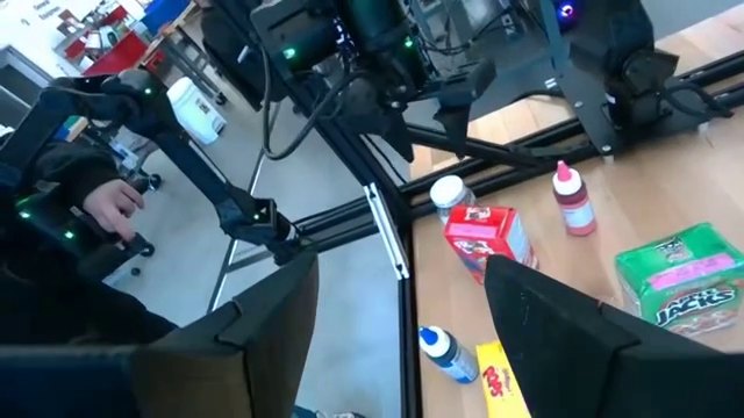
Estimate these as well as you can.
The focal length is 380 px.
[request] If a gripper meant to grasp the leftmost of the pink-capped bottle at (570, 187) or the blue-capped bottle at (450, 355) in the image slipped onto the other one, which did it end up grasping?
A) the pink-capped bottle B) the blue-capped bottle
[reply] A
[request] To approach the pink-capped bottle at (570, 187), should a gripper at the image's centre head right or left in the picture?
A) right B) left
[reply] A
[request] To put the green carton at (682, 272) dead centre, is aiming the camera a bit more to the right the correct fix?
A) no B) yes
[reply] B
